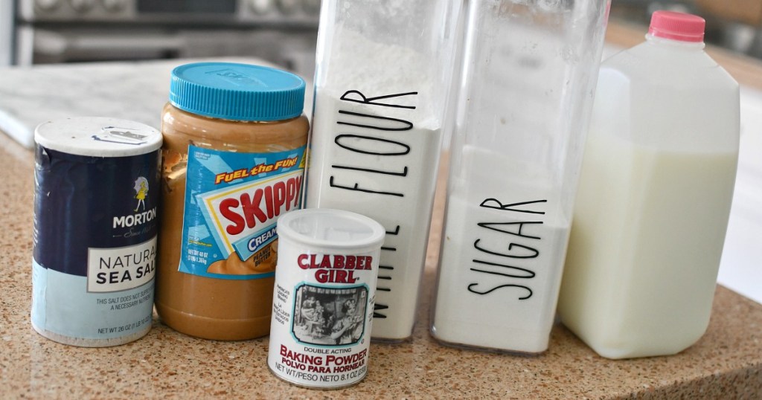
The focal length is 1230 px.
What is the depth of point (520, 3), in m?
0.814
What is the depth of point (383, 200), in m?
0.838
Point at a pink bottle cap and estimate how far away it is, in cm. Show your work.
Location: (677, 26)
Opposite edges: (651, 22), (703, 30)
Apparent span = √((703 - 651)² + (30 - 22)²) = 53 px
Physical span ≈ 3.6 cm
Depth = focal length · physical span / apparent span = 1230 · 3.6 / 53 = 83.5 cm
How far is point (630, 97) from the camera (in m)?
0.837
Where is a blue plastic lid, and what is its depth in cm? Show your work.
Location: (236, 91)
Opposite edges: (169, 85), (303, 97)
Apparent span = √((303 - 169)² + (97 - 85)²) = 135 px
Physical span ≈ 8.8 cm
Depth = focal length · physical span / apparent span = 1230 · 8.8 / 135 = 80.2 cm
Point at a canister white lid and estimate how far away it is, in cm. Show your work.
Location: (98, 136)
Opposite edges: (34, 133), (161, 140)
Apparent span = √((161 - 34)² + (140 - 133)²) = 127 px
Physical span ≈ 8.2 cm
Depth = focal length · physical span / apparent span = 1230 · 8.2 / 127 = 79.4 cm
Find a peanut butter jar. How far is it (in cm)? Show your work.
Location: (226, 195)
Opposite edges: (208, 337), (242, 65)
Apparent span = √((242 - 208)² + (337 - 65)²) = 274 px
Physical span ≈ 18.2 cm
Depth = focal length · physical span / apparent span = 1230 · 18.2 / 274 = 81.7 cm
